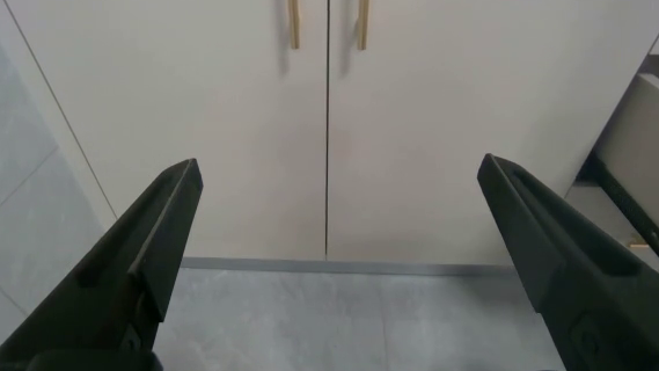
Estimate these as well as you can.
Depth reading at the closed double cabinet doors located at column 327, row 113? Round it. about 54 centimetres
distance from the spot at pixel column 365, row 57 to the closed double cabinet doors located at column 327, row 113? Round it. about 10 centimetres
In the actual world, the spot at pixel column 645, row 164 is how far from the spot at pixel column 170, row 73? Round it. about 65 centimetres
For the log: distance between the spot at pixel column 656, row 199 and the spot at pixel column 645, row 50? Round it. about 19 centimetres
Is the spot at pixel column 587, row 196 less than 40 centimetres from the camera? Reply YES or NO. NO
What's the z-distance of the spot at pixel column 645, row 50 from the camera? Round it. about 49 centimetres
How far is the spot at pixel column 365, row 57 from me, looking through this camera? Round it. about 49 centimetres
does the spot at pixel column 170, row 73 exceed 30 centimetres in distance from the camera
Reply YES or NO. YES
